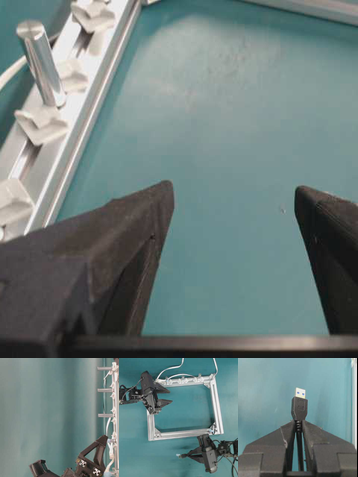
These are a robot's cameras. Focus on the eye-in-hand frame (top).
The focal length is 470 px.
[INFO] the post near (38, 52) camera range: 0.212 m.
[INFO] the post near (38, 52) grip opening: 0.011 m.
